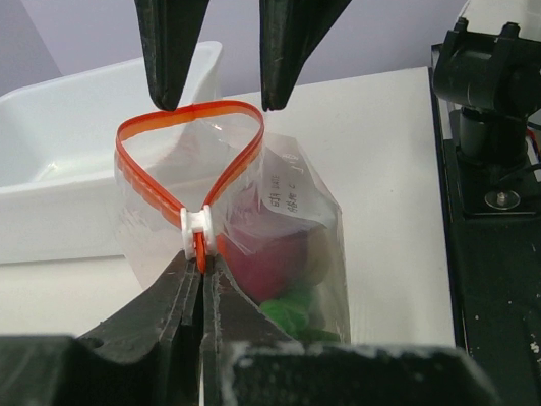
Q1. How far apart, point to point, are the spot at pixel (x=468, y=281) and the spot at pixel (x=418, y=220)? I need it in centimetres.
A1. 9.0 centimeters

Q2. what is distance of the spot at pixel (x=418, y=220) to the camera
I need it in centimetres.
A2. 48.4 centimeters

Q3. At what distance from the camera does the spot at pixel (x=441, y=329) appear? I need it in centimetres.
A3. 38.4 centimeters

Q4. What's the length of the vector from the spot at pixel (x=462, y=203) to the spot at pixel (x=100, y=389)? I need it in centimetres.
A4. 48.6 centimeters

Q5. i need the depth for the spot at pixel (x=463, y=290)
I need it in centimetres.
A5. 40.7 centimeters

Q6. Am I right that the spot at pixel (x=462, y=203) is closer to the camera than the spot at pixel (x=518, y=303), or not? Write 1 for yes and 0 for no.
A6. 0

Q7. distance camera the spot at pixel (x=468, y=281)
I need it in centimetres.
A7. 41.3 centimeters

